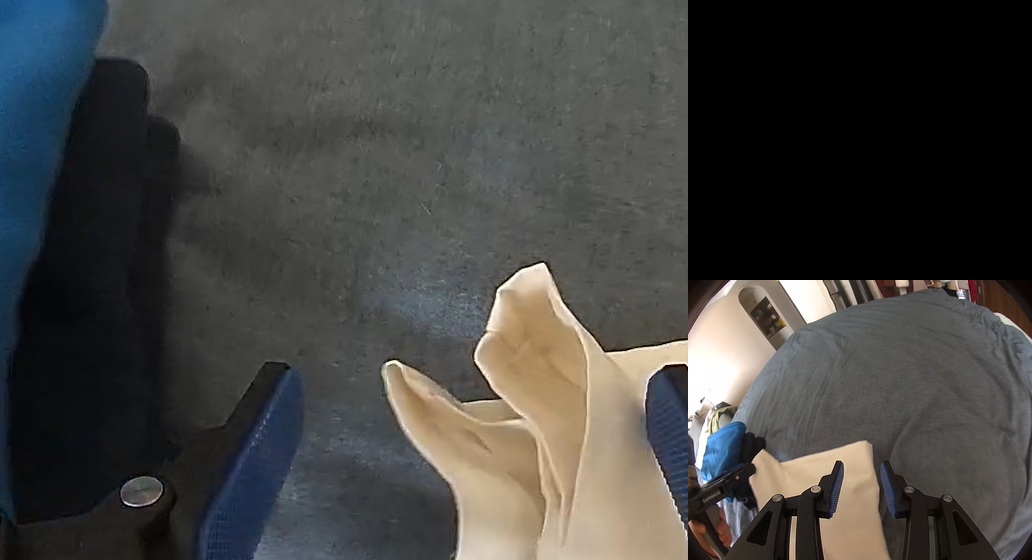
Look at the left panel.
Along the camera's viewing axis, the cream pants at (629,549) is 11.9 centimeters out.
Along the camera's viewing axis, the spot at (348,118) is 20.7 centimeters out.
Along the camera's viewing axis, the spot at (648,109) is 21.0 centimeters out.
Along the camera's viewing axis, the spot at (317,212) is 19.5 centimeters out.
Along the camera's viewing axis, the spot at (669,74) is 21.7 centimeters out.
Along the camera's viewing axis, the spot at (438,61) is 21.6 centimeters out.
